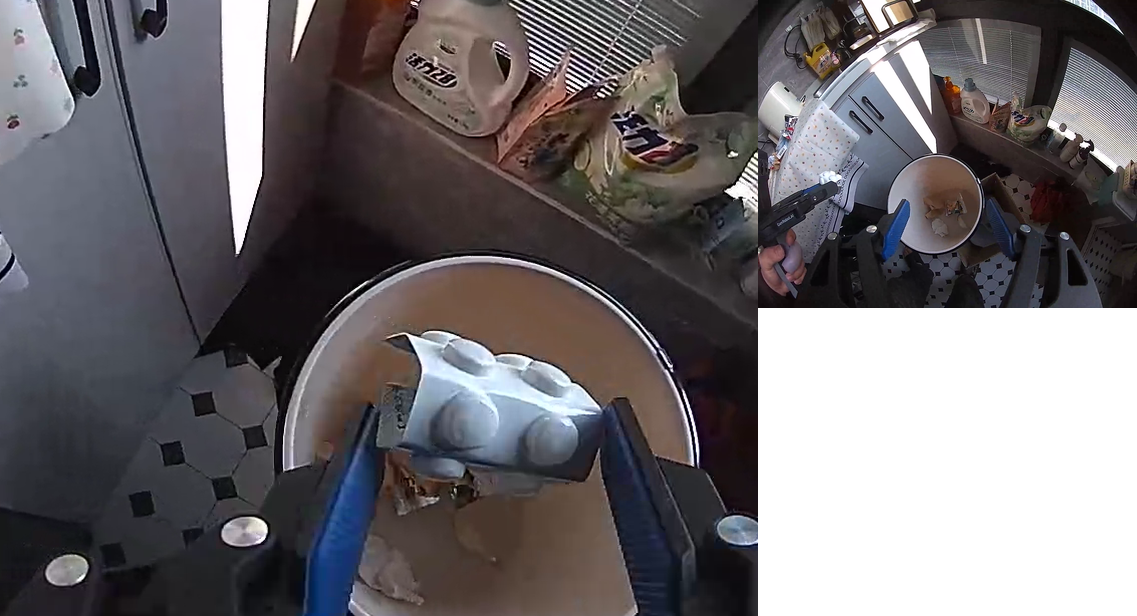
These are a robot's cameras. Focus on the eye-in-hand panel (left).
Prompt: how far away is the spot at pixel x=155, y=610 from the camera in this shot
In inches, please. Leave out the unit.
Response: 2.9

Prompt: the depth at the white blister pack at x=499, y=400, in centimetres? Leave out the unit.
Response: 11.0

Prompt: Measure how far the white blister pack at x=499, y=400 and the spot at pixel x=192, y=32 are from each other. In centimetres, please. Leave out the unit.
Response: 43.1

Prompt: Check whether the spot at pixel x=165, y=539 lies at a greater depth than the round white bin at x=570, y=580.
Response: yes

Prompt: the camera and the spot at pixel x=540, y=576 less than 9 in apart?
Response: no

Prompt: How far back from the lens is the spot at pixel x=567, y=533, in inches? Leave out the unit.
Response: 16.5

